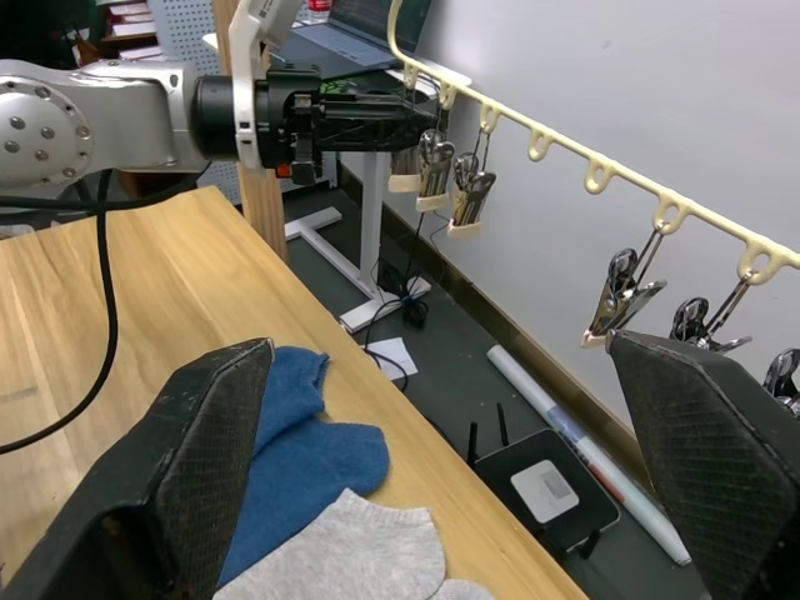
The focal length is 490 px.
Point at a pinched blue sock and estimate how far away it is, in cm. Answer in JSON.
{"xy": [318, 459], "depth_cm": 39.8}
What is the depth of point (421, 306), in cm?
138.0
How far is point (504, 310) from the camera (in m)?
1.346
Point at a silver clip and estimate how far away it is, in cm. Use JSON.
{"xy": [623, 299], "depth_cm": 26.4}
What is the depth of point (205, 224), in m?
0.637
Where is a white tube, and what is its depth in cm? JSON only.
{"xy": [604, 469], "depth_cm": 106.9}
